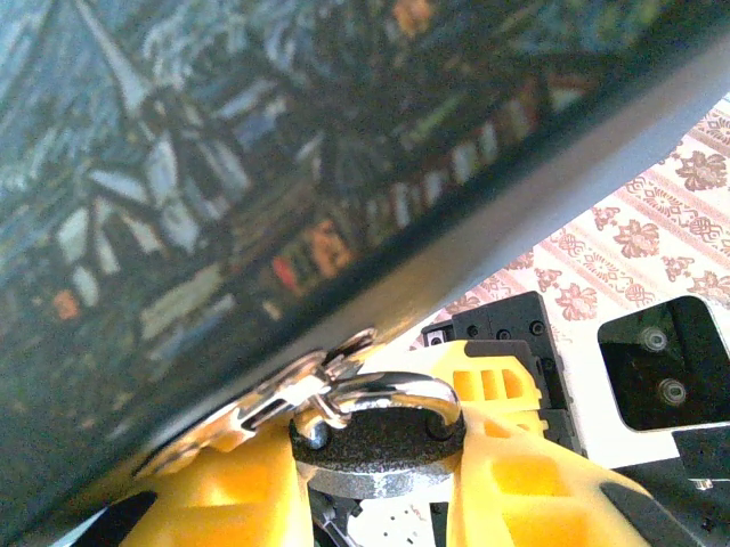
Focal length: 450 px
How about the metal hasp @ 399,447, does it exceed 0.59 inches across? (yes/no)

Yes.

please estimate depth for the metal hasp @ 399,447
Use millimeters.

~77 millimeters.

